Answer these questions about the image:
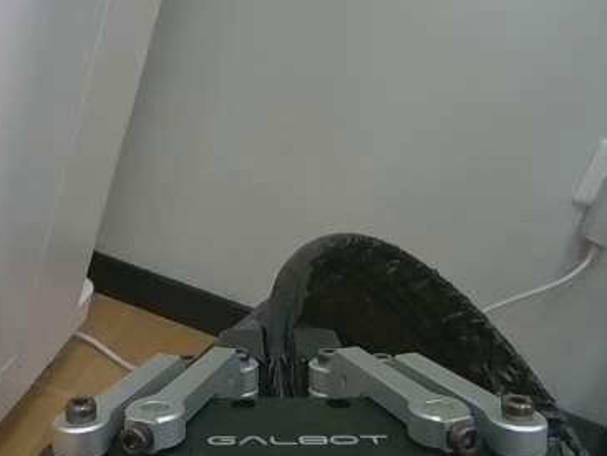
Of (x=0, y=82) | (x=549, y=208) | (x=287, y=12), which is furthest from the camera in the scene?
(x=549, y=208)

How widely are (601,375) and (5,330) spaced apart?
76.9 centimetres

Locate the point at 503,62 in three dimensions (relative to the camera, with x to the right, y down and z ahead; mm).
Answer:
(240, -201, 804)

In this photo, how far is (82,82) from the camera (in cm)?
46.0

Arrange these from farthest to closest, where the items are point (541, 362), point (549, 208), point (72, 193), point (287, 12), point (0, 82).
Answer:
1. point (541, 362)
2. point (549, 208)
3. point (287, 12)
4. point (72, 193)
5. point (0, 82)

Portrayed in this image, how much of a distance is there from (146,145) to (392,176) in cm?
32.8

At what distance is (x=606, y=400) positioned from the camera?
0.932m

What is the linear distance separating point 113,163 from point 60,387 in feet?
0.888

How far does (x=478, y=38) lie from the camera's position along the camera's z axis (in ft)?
2.616

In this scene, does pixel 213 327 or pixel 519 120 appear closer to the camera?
pixel 519 120

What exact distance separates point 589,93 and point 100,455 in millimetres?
798

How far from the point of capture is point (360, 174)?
2.819 ft

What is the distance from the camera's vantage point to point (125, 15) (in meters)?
0.503

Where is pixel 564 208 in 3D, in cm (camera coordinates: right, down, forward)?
(32.7, -2.6, 85.4)

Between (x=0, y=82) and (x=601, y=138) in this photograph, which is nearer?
(x=0, y=82)

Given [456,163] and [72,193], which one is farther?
[456,163]

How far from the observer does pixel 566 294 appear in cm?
89.0

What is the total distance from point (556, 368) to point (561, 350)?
0.027 metres

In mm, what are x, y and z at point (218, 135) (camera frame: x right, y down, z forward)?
(-113, -123, 854)

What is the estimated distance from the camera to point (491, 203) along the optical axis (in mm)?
860

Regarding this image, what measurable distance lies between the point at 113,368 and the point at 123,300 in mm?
164

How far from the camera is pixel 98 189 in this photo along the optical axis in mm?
615

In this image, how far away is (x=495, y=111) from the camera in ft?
2.701
